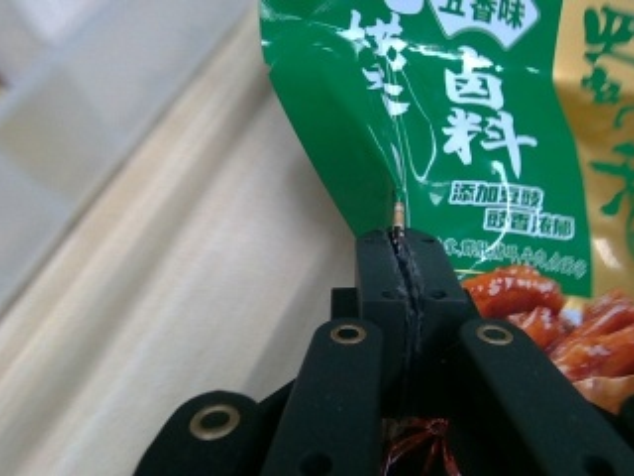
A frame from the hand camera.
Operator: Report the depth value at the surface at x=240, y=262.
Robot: 13.7 cm
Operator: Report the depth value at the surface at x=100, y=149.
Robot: 14.7 cm
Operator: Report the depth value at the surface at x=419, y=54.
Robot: 12.8 cm
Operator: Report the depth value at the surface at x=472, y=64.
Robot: 13.0 cm
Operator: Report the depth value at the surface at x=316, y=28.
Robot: 12.2 cm
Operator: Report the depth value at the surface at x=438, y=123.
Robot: 11.7 cm
